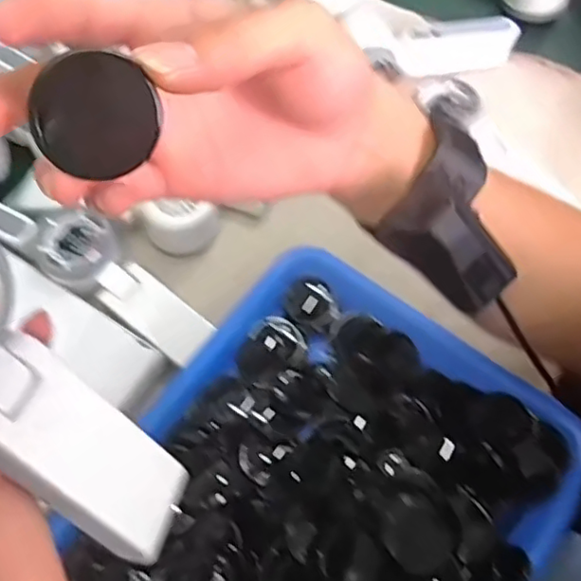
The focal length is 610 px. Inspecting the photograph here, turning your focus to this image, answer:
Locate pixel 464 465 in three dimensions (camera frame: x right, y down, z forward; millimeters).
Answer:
(110, 110, 407)

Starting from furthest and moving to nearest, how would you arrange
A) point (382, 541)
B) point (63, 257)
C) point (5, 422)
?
point (63, 257)
point (382, 541)
point (5, 422)

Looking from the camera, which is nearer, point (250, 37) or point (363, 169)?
point (250, 37)

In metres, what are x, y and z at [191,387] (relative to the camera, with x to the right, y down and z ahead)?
(-0.073, 0.069, 0.445)

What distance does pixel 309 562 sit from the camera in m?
0.364

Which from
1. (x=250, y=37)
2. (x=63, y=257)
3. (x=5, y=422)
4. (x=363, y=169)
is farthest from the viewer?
(x=63, y=257)

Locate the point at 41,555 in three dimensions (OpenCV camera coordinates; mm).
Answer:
(-87, 92, 214)

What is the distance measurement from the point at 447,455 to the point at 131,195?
28.5cm

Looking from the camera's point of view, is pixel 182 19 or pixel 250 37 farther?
pixel 182 19

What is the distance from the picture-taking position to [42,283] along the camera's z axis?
454 millimetres

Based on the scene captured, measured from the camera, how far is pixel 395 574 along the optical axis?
0.375m

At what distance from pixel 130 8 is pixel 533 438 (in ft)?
1.196

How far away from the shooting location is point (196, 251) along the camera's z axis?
497mm

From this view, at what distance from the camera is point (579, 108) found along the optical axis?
55.9 centimetres

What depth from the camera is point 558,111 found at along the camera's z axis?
55.2cm

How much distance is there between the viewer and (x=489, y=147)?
1.635 feet

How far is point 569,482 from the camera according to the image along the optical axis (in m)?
0.400

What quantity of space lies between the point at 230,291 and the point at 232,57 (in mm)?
334

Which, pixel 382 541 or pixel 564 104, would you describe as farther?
pixel 564 104

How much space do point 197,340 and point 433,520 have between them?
0.638ft

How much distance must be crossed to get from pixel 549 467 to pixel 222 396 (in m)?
0.222

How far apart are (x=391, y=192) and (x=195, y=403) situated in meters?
0.234

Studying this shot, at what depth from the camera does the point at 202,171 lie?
0.235 metres
